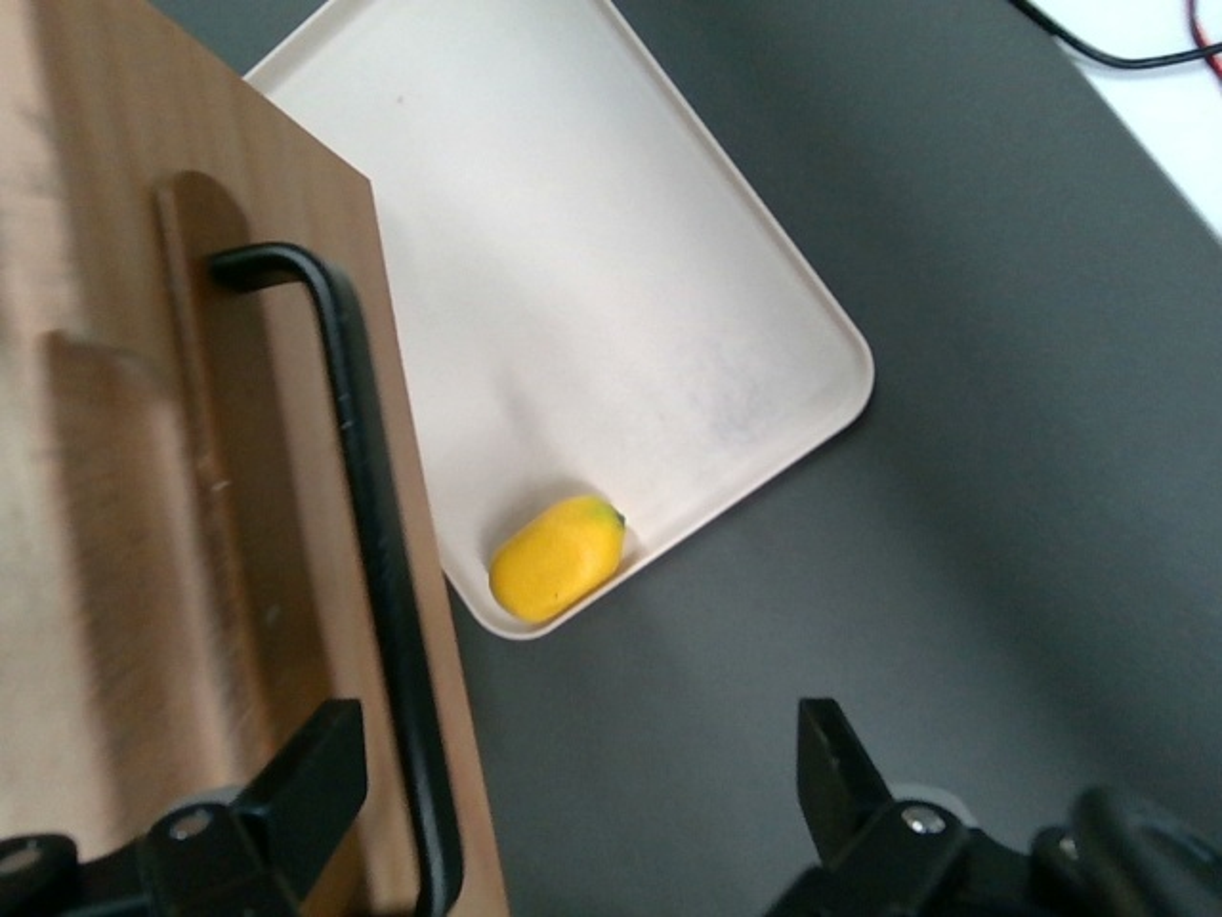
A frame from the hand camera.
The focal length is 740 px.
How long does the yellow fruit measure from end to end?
3.0 inches.

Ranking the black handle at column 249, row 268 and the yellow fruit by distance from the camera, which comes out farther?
The yellow fruit.

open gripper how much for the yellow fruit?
1.8 inches.

